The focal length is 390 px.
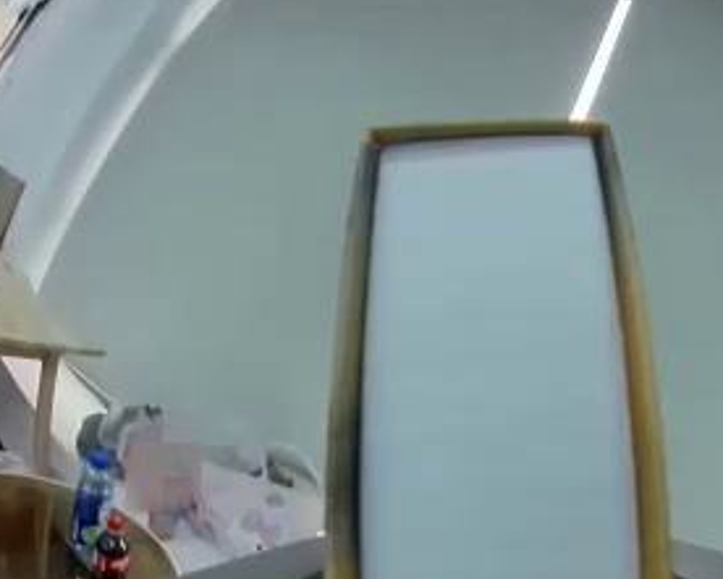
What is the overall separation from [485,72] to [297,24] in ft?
2.602

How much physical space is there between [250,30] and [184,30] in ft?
1.329

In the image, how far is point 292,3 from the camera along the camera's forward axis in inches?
57.01

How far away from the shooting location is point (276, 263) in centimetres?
114.4

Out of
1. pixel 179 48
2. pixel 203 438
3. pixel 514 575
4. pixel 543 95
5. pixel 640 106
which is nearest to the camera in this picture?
pixel 514 575

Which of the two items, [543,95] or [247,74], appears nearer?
[543,95]

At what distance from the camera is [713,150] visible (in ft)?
2.256

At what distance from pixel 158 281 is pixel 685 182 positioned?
5.148 feet

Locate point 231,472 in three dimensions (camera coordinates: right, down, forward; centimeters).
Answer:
(-33.0, 43.1, 93.0)

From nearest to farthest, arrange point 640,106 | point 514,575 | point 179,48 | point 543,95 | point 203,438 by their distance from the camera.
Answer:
point 514,575 < point 640,106 < point 543,95 < point 203,438 < point 179,48

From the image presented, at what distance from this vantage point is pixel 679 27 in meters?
0.784

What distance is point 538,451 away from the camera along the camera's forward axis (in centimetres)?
6.0

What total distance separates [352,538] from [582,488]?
4.4 centimetres

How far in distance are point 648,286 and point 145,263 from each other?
1.532 m

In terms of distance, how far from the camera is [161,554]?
782 millimetres

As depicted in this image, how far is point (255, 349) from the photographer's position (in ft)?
3.651

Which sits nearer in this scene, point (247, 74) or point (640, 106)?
point (640, 106)

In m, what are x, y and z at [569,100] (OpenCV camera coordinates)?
(0.512, -0.512, 0.887)

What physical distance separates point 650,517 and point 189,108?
1.788 meters

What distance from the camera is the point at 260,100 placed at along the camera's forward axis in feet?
4.411

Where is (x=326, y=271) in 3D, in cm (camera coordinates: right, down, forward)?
(-9.3, -4.8, 107.0)

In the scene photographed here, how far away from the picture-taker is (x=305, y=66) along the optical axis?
1303mm

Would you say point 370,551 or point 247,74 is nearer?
point 370,551
